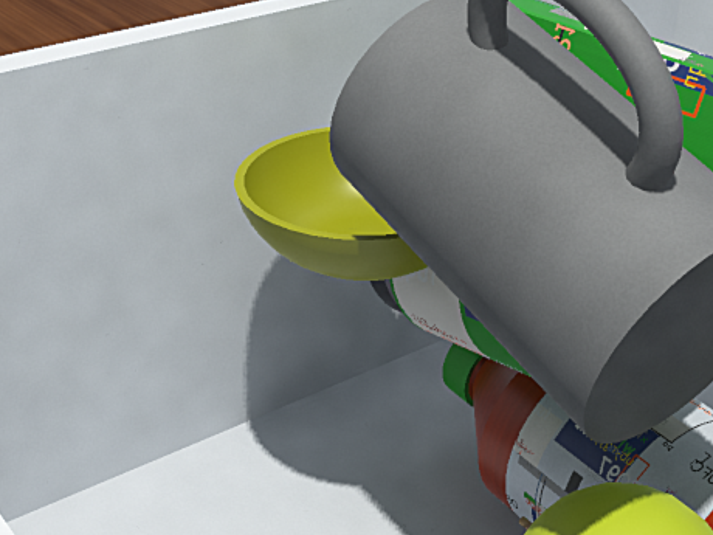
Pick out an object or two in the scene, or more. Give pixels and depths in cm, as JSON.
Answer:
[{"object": "mug", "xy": [560, 194], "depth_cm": 30.6}]

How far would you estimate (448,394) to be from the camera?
0.540 m

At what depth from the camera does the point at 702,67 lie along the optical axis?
0.380 metres

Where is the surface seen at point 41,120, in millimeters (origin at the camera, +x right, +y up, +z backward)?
(-96, 45, -408)

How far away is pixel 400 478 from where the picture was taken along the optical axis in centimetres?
49.7

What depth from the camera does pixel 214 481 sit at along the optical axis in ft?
1.619

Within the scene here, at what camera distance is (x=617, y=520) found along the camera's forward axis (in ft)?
1.147

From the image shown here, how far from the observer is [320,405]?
1.747 ft

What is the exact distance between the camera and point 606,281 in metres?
0.295

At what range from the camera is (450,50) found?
1.098ft
